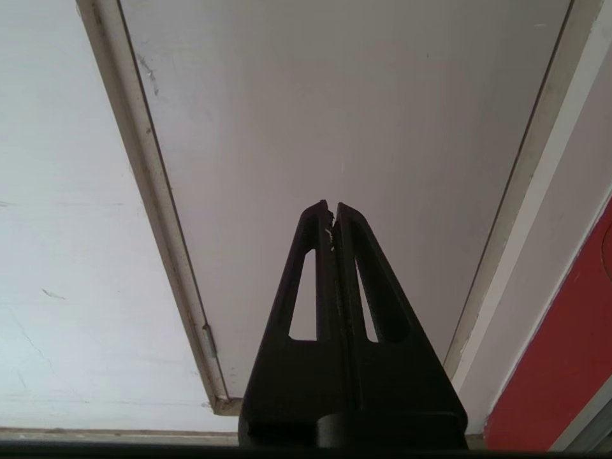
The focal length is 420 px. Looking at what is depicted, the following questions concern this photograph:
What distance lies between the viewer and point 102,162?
543 mm

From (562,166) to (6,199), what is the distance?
76.2 cm

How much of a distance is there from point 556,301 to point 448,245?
200 mm

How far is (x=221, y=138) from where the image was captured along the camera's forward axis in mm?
552

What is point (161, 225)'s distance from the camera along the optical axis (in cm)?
64.3

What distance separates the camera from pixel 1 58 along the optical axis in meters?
0.460

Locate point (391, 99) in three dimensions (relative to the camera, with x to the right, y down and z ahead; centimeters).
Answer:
(10.6, -16.1, 51.8)

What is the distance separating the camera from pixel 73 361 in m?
0.839

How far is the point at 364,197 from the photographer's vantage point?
610 mm

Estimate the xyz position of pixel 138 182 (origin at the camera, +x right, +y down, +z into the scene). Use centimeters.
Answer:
(-23.2, -6.4, 56.6)

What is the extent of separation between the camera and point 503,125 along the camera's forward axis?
1.772ft

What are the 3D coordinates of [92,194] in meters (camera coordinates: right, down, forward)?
(-0.301, -0.050, 0.574)

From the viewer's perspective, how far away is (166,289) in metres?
0.696

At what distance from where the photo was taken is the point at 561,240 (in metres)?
0.611

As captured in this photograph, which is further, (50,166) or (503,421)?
(503,421)

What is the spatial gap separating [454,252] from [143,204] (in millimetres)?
487

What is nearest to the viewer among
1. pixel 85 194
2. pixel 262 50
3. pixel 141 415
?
pixel 262 50

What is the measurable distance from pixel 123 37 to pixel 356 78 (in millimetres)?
274

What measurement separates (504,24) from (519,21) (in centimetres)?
1.5

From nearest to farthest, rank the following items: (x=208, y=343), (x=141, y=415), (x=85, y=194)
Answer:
(x=85, y=194) → (x=208, y=343) → (x=141, y=415)

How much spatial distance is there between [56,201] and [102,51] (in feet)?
0.772

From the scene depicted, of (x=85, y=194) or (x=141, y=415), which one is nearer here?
(x=85, y=194)

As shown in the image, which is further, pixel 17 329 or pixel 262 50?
pixel 17 329
